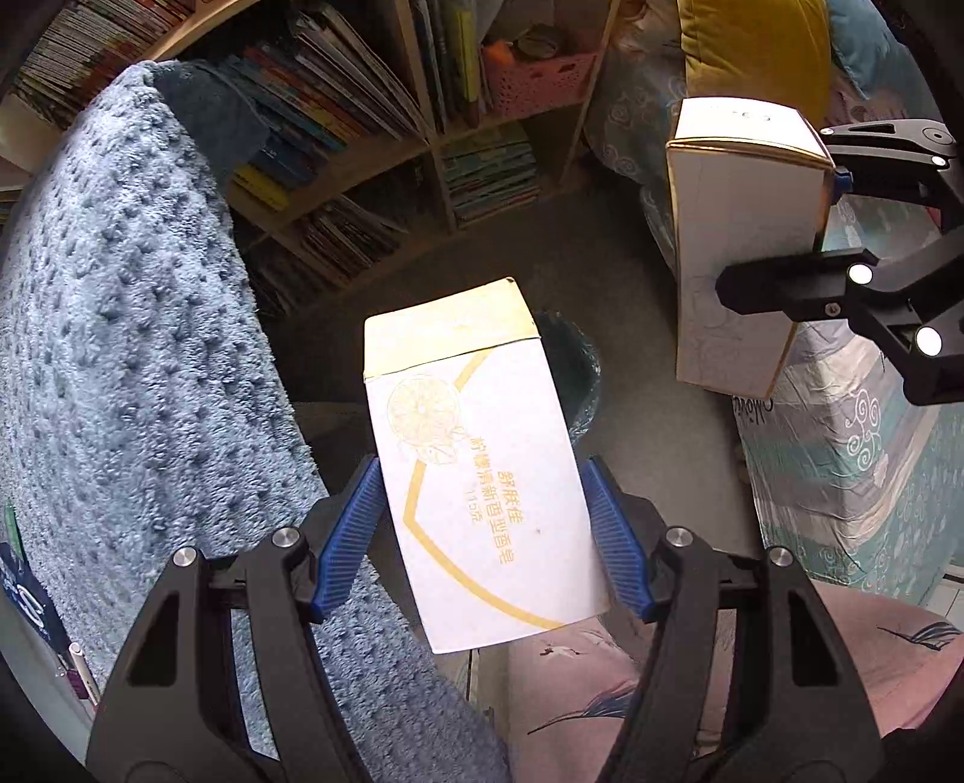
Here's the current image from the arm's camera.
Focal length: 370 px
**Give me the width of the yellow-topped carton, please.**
about 5.9 centimetres

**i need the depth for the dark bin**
about 61.9 centimetres

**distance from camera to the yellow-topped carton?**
about 11.0 centimetres

